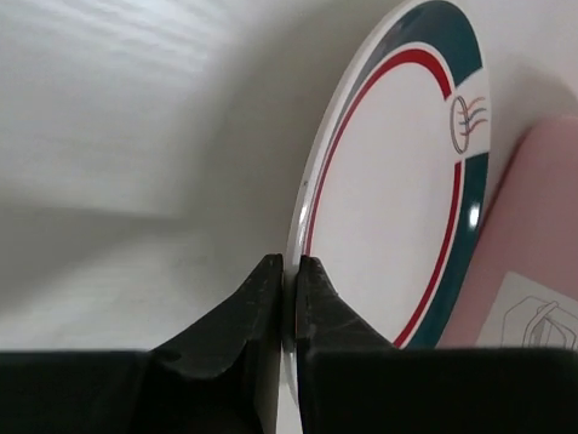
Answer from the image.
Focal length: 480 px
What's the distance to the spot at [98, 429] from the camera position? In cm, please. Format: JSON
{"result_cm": 3.2}
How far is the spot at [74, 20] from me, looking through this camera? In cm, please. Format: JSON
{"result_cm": 10.4}
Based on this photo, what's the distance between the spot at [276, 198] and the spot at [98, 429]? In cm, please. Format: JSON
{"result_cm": 14.0}
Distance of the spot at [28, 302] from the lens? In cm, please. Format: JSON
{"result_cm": 12.2}
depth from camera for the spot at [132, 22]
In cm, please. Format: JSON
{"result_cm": 11.3}
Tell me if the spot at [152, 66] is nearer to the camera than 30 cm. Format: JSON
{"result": true}
